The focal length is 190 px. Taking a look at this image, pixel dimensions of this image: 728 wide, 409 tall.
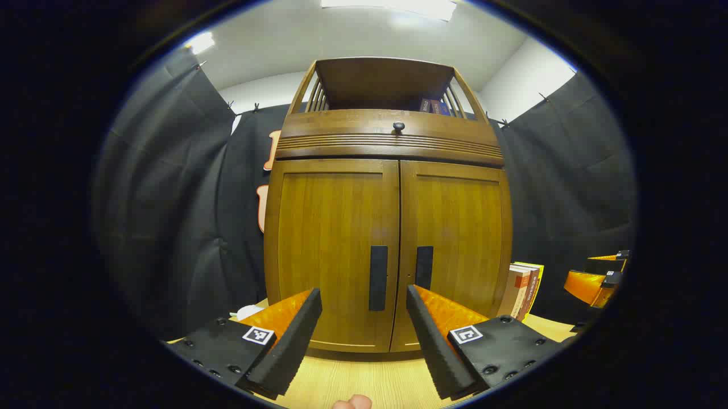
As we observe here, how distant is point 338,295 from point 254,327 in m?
0.28

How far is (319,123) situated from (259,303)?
889mm

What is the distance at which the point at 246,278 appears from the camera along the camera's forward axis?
2.713 feet

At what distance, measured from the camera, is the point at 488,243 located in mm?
331

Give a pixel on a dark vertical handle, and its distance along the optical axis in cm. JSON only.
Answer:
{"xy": [378, 277], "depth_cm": 29.7}

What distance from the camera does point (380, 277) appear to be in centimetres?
29.7

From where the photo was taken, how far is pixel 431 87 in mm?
616

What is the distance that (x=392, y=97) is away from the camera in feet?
2.44

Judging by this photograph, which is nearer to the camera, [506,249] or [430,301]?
[430,301]

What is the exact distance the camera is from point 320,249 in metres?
0.33

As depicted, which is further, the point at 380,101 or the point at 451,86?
the point at 380,101

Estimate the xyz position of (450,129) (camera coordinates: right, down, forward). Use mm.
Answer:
(207, -209, 357)

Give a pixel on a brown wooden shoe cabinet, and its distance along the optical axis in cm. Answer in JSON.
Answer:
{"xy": [389, 141], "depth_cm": 35.4}

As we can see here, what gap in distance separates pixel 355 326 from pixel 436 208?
1.086ft

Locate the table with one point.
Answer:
(364, 383)

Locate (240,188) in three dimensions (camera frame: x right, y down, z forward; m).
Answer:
(-0.722, -0.127, 0.899)

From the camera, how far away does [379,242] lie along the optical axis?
331 millimetres

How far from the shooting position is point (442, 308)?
98mm

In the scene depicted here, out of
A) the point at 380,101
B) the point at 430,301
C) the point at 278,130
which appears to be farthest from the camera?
the point at 278,130

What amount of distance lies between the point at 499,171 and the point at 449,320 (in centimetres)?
42.5
